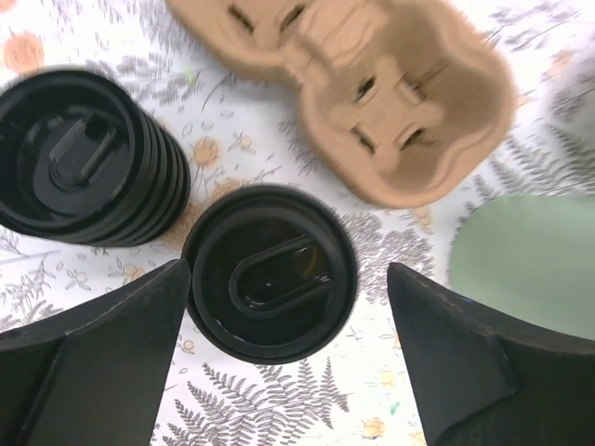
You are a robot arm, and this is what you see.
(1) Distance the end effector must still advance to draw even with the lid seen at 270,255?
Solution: 1.3 cm
